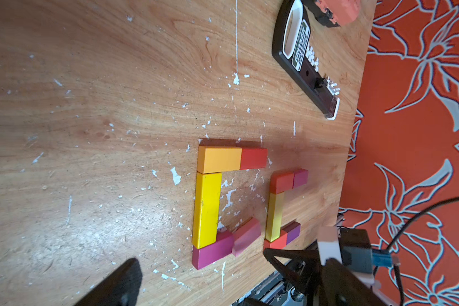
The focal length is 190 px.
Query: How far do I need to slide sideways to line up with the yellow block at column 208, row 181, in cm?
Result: Left by 2.7 centimeters.
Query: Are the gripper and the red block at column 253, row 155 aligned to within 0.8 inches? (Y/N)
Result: N.
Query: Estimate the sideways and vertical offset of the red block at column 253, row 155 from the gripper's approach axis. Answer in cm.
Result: Right by 3.3 centimeters, then down by 2.9 centimeters.
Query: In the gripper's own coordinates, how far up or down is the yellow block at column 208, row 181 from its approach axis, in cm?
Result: Down by 3.5 centimeters.
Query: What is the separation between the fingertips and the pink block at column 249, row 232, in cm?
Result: 22.2 centimeters.
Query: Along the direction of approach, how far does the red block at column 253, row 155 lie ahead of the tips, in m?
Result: 0.186 meters.
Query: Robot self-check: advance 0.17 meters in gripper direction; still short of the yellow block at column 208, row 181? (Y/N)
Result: N.
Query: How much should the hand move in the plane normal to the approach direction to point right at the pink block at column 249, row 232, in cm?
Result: Right by 3.0 centimeters, then down by 14.8 centimeters.
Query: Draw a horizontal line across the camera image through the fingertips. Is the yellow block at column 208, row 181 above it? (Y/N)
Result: Y.
